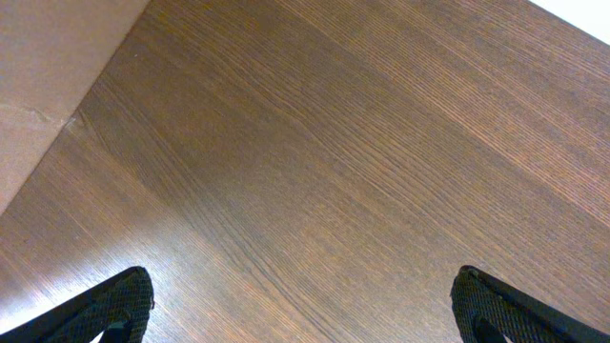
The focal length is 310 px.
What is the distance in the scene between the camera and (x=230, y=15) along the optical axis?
1.289ft

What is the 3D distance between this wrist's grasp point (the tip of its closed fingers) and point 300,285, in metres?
0.274

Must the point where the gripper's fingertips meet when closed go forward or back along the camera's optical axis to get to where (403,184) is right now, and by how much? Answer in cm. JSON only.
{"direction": "forward", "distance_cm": 24.5}

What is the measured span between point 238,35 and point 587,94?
393 mm

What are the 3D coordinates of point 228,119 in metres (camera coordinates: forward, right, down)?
(0.383, -0.096, -0.065)

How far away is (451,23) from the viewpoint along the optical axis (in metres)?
0.344

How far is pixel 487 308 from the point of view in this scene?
7.8cm

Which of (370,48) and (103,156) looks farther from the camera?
(103,156)

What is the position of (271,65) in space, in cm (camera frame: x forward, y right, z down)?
(37.8, -4.3, -13.1)

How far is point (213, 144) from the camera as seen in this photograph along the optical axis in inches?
15.10

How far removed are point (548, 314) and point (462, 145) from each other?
299mm

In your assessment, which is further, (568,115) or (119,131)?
(119,131)

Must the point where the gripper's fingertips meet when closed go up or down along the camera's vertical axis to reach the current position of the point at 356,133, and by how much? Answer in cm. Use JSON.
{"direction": "up", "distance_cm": 7.8}

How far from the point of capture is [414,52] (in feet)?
1.143

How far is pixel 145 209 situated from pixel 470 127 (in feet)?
1.311

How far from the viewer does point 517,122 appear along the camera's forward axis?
324 mm

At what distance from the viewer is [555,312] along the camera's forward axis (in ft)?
0.214

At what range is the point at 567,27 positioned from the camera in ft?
1.058

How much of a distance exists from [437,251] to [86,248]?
43.9 centimetres

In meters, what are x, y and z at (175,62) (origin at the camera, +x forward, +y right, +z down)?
(0.402, -0.170, -0.144)

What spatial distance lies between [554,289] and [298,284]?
0.262 m

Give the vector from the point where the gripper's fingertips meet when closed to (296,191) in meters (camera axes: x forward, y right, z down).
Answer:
(0.265, -0.010, -0.012)

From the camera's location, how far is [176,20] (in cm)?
40.6

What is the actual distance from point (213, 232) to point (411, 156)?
0.248 meters

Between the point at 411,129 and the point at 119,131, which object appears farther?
the point at 119,131
